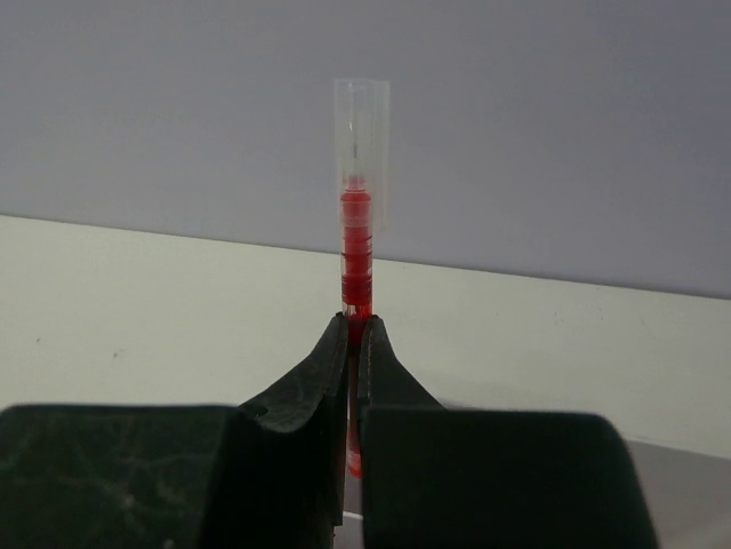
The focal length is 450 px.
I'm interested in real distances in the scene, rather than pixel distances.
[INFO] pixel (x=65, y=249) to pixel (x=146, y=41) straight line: 10.7 in
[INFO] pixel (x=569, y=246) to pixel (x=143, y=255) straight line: 16.3 in
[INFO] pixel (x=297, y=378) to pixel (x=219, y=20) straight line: 11.4 in
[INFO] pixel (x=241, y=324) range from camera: 15.6 in
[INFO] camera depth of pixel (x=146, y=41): 12.5 in
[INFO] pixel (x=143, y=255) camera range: 18.2 in
